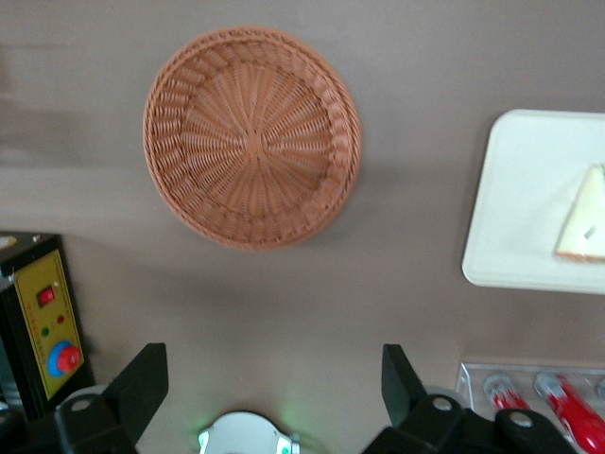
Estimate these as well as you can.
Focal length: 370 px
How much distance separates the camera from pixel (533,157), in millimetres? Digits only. 517
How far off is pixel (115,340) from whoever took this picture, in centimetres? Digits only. 68.4
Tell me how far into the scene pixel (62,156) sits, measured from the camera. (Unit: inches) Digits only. 22.3
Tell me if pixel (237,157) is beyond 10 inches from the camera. Yes
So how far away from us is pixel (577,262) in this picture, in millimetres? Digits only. 566
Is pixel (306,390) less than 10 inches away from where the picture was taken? No
